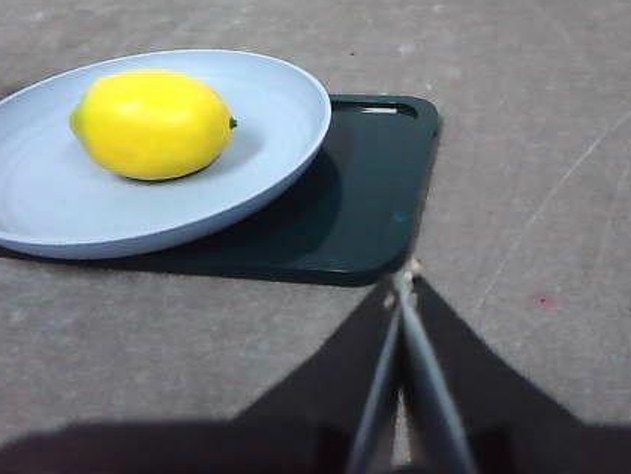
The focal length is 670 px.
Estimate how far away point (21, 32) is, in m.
0.559
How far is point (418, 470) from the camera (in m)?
0.110
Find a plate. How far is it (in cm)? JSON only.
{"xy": [15, 177], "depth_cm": 35.9}
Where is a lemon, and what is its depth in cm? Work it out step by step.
Pixel: (152, 125)
Edges: (152, 69), (152, 179)
Size in the image = 179 - 69 = 110 px
Real size ≈ 5.6 cm
Distance = focal length · real size / size in the image = 670 · 5.6 / 110 = 34.1 cm
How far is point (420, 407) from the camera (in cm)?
10.4
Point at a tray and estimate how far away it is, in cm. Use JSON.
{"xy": [340, 230], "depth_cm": 32.8}
